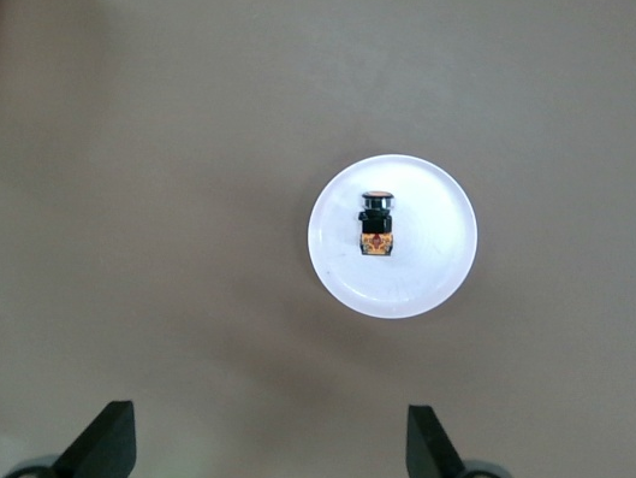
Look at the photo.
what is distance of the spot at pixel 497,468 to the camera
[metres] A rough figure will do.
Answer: 0.58 m
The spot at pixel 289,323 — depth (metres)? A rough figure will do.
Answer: 0.57 m
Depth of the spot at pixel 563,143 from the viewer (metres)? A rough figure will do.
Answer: 0.50 m
